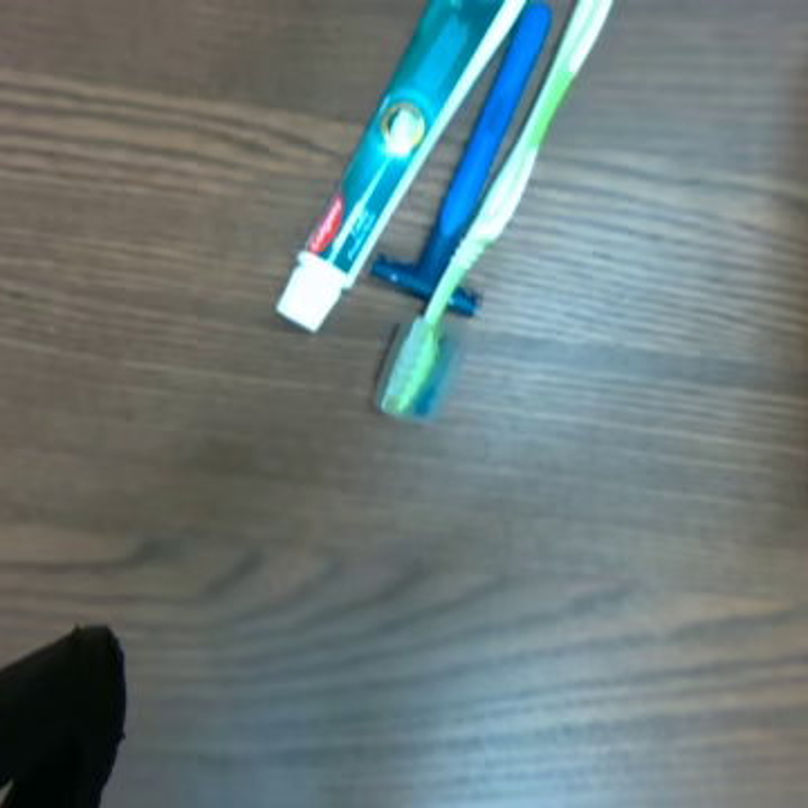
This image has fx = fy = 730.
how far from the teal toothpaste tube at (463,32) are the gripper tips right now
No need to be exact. roughly 23 centimeters
